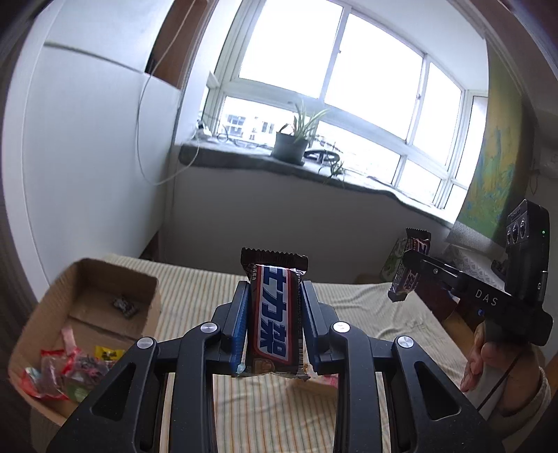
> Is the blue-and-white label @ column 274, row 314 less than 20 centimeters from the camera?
yes
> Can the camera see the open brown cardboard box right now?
yes
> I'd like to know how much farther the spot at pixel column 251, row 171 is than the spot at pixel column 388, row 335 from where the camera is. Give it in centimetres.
37.2 centimeters
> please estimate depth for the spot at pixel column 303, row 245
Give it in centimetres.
88.6 centimeters
